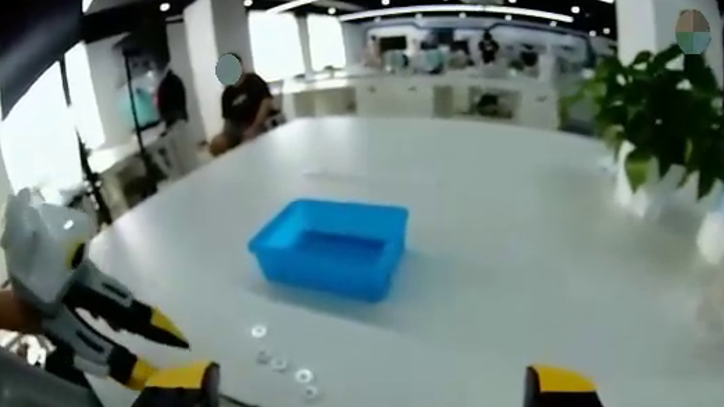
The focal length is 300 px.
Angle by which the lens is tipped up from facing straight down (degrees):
62
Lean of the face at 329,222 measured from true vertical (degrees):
9
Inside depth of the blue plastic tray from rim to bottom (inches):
2.0
